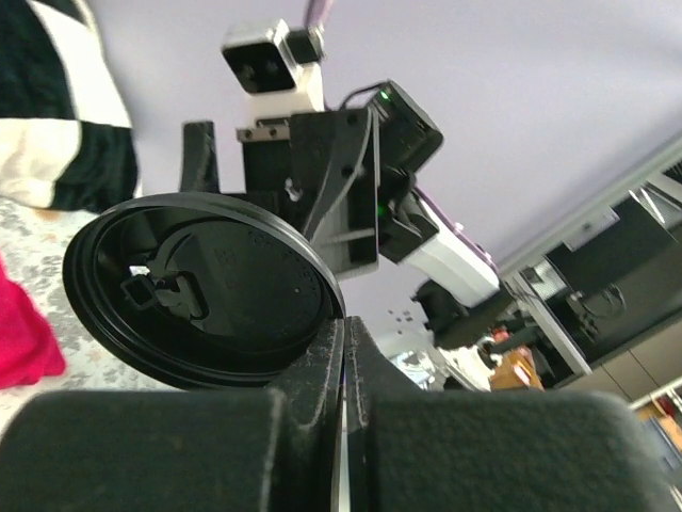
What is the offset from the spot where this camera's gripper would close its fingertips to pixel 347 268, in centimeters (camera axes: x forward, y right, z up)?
(13.9, 0.3, 1.3)

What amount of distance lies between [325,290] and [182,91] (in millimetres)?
757

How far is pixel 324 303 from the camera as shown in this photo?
147 mm

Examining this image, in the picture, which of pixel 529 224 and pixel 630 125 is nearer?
pixel 630 125

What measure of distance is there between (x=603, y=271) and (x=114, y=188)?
945 mm

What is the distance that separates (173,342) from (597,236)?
1001 mm

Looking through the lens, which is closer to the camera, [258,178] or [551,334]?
[258,178]

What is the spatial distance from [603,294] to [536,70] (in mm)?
487

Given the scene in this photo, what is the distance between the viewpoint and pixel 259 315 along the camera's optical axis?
0.157m

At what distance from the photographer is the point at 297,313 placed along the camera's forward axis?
0.153m

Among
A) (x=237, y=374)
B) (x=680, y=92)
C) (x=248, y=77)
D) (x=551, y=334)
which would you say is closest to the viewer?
(x=237, y=374)

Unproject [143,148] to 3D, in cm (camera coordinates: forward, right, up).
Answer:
(83.8, -35.8, 19.4)

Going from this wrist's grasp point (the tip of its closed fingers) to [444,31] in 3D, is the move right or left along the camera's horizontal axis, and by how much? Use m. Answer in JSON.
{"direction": "right", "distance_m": 0.160}

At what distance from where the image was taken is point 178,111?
0.806 metres

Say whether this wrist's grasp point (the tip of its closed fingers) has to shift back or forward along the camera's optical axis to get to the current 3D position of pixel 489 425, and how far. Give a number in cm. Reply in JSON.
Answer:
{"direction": "back", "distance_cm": 11.7}

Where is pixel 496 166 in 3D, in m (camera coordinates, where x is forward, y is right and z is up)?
(0.814, 0.278, 0.159)

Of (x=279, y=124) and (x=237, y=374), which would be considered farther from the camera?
(x=279, y=124)

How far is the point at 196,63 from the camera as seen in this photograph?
768mm

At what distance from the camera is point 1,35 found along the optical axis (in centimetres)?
53.5

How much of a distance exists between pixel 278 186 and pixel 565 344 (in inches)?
37.13

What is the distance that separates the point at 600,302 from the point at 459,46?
1.978 ft

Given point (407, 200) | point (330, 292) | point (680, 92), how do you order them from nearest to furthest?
point (330, 292) < point (407, 200) < point (680, 92)

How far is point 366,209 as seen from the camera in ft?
0.958

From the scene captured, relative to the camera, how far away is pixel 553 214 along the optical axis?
0.857 meters

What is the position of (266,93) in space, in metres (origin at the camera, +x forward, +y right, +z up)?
(0.324, -0.052, 0.114)

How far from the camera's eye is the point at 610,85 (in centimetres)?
73.3

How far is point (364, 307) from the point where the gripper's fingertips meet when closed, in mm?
834
